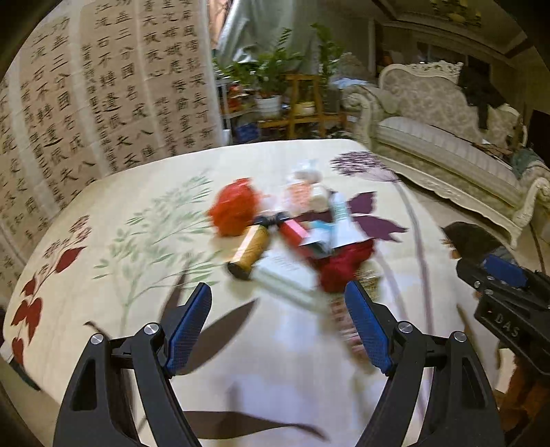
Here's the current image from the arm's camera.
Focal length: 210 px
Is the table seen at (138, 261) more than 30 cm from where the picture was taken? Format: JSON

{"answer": false}

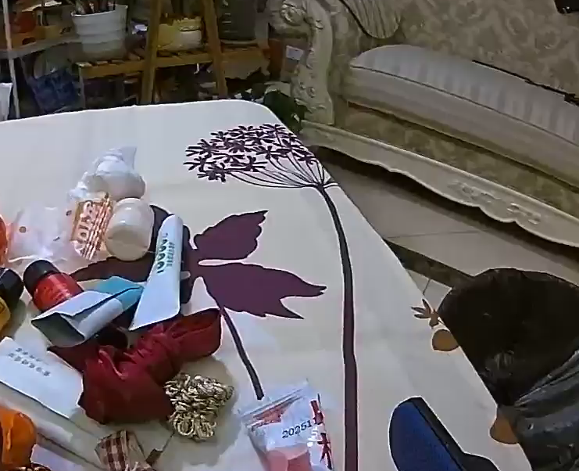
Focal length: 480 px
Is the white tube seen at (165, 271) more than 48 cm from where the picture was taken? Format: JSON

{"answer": false}

